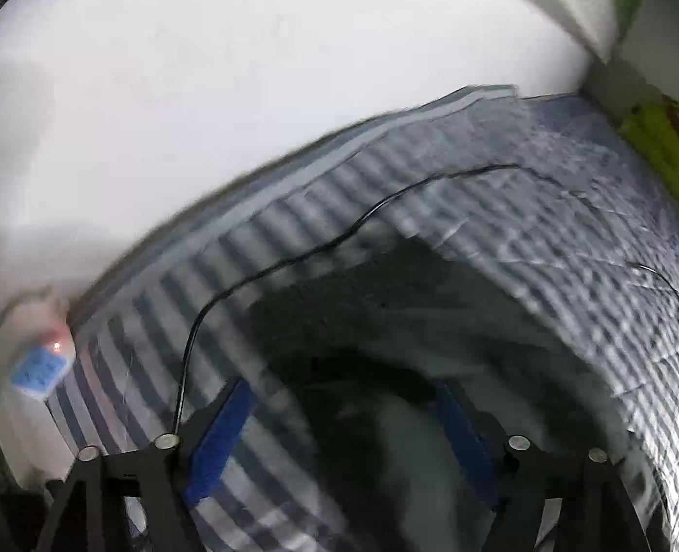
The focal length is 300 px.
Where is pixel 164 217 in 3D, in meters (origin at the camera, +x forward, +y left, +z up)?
(0.186, 0.126, 0.044)

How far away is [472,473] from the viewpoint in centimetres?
6.3

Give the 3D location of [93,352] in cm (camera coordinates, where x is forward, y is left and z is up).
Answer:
(13.4, 15.3, -4.4)

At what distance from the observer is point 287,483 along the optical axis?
11.5cm

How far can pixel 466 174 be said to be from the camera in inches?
9.30

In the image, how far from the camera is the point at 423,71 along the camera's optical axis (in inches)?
9.84

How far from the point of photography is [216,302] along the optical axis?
0.157m

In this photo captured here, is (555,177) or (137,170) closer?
(137,170)

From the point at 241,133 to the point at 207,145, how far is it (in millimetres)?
26

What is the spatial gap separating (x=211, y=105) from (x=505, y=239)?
22.9cm

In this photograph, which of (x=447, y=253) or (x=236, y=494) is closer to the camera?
(x=236, y=494)

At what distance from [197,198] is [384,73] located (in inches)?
7.63

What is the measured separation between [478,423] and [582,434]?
0.129 meters

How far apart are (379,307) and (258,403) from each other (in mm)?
81

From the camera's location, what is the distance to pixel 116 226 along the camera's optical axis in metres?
0.160

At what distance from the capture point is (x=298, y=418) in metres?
0.132

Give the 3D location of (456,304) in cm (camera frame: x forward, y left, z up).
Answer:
(16.4, -6.8, -1.6)

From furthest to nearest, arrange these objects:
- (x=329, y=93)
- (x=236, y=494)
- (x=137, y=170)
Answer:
1. (x=329, y=93)
2. (x=137, y=170)
3. (x=236, y=494)

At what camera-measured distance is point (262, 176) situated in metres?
0.208

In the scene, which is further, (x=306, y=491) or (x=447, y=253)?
(x=447, y=253)

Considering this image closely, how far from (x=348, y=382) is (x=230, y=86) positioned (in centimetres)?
19.0

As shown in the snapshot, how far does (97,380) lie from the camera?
12.6 cm

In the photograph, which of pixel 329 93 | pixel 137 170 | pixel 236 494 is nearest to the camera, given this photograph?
pixel 236 494
